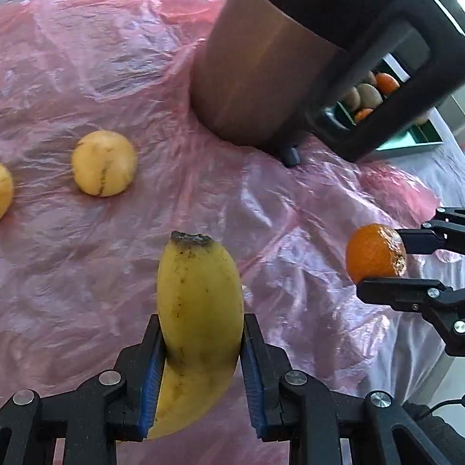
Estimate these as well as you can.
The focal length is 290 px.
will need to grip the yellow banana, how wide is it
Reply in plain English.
In reality, the yellow banana is 2.8 cm wide.
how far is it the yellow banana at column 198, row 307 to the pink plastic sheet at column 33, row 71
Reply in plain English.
The real-world distance between the yellow banana and the pink plastic sheet is approximately 29.3 cm.
